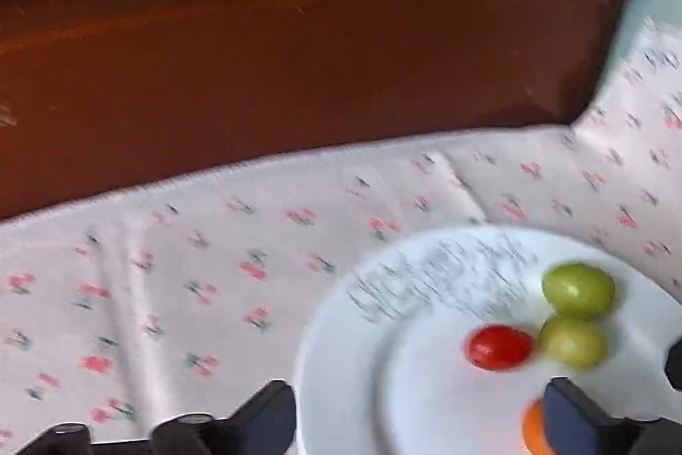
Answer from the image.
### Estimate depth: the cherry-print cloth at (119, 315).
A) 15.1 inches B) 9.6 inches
B

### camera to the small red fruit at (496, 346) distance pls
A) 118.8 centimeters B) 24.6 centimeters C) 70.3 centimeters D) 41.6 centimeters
B

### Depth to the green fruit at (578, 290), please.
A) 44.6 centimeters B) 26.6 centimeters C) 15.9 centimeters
B

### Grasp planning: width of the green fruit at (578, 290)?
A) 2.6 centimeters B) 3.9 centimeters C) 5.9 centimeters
A

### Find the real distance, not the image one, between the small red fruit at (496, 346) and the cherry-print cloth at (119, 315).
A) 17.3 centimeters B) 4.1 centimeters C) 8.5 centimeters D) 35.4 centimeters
A

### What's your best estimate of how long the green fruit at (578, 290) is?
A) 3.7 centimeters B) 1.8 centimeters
A

